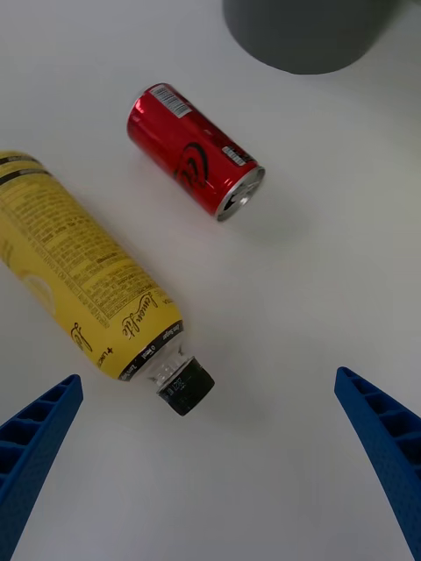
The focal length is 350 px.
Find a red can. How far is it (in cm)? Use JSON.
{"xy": [218, 173], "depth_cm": 23.5}
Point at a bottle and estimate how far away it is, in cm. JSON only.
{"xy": [109, 307], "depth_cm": 19.6}
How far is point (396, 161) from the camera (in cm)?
30.2
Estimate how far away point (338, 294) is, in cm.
26.9
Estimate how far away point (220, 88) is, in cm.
31.3
